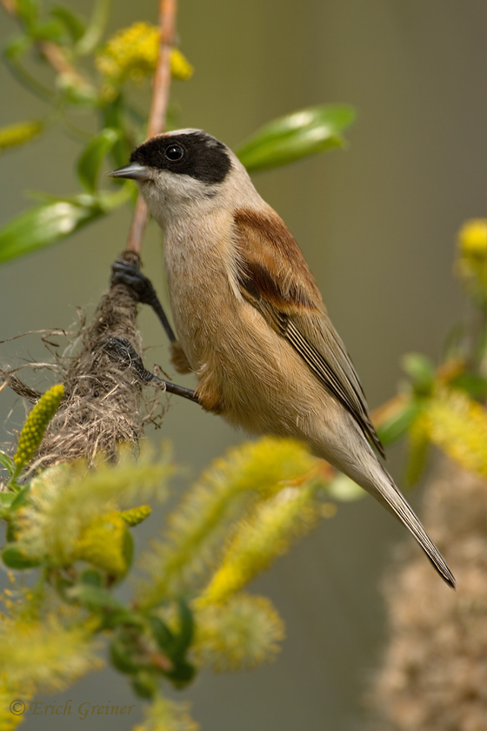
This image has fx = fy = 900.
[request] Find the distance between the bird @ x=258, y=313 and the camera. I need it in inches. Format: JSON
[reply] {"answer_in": 6.7}
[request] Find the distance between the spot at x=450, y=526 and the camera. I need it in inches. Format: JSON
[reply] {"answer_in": 7.7}
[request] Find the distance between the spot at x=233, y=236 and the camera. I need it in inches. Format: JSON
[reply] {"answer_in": 6.7}
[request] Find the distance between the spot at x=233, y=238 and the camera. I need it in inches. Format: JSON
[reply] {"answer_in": 6.7}
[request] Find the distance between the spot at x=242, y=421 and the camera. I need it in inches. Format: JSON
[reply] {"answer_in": 6.9}
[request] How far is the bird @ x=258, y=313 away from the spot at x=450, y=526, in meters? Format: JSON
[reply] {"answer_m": 0.067}
